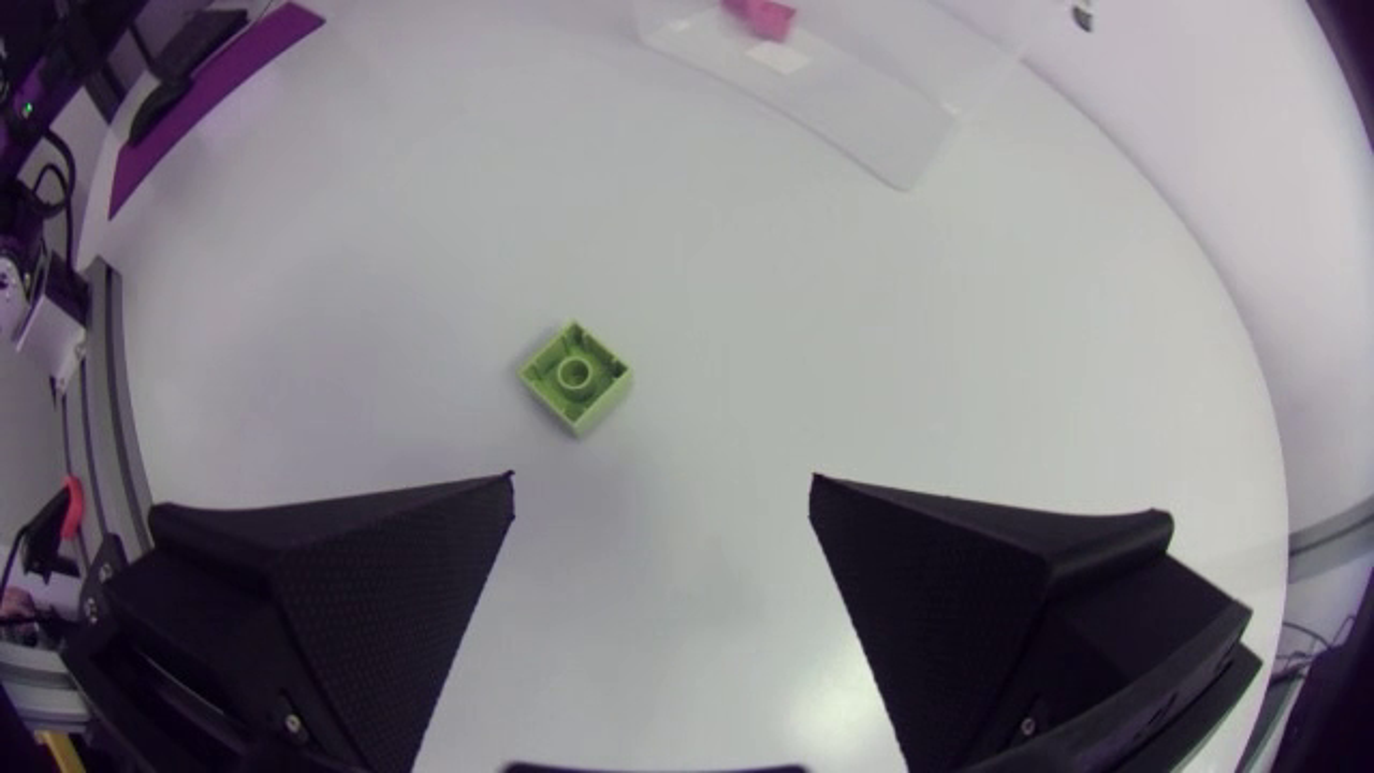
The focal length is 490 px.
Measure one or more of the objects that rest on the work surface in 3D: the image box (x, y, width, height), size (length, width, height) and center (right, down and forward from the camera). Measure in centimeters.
green toy brick: [520, 322, 111, 114]; [3.6, 3.2, 2.4]; [-4.2, -0.1, 18.8] cm

